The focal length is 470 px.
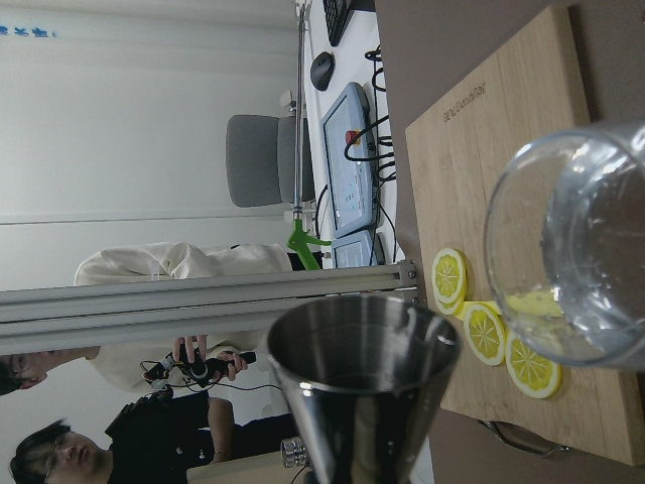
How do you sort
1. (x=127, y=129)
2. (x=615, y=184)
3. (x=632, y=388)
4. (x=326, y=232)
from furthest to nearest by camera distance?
(x=127, y=129) > (x=326, y=232) > (x=632, y=388) > (x=615, y=184)

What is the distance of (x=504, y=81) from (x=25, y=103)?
2.471m

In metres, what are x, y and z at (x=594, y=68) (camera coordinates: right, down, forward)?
(0.194, -0.126, 0.334)

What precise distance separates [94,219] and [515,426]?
2.286m

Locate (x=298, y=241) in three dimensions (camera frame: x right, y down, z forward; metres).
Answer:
(-0.061, -0.008, 1.181)

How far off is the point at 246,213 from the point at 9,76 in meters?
1.288

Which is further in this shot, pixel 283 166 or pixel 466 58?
pixel 283 166

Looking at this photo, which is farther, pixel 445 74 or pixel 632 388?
pixel 445 74

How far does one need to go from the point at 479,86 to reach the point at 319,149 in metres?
0.851

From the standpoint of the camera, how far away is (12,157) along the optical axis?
2193mm

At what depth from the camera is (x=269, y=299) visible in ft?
1.752

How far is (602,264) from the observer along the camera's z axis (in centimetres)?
13.7

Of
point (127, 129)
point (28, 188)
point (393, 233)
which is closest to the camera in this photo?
point (393, 233)

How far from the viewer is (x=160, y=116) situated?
2459 mm

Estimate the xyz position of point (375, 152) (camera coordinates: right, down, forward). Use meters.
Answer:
(0.103, -0.181, 0.921)

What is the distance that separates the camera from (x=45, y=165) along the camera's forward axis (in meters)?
2.238

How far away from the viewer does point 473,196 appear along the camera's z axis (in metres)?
0.452

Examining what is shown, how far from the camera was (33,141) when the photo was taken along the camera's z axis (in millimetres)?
2229

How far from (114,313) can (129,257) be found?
32.49 inches

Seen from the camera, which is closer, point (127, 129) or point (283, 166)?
point (283, 166)

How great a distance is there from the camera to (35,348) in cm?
45.8

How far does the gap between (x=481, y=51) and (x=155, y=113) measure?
7.559 feet

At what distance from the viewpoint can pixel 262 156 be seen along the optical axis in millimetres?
2259
